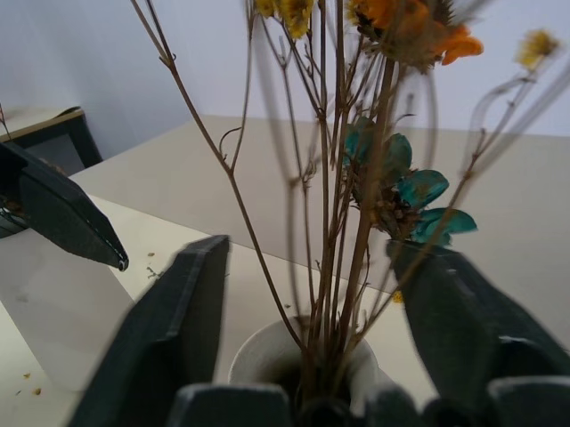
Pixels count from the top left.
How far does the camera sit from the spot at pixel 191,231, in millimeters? It's about 484mm away.
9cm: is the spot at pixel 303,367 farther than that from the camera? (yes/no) Yes.
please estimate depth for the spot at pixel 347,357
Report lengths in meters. Estimated at 0.146m.
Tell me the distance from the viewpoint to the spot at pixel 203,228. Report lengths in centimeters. Roughly 48.5cm from the viewpoint.
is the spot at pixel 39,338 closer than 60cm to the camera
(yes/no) Yes.
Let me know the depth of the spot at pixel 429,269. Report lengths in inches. Somewhere near 3.2in.
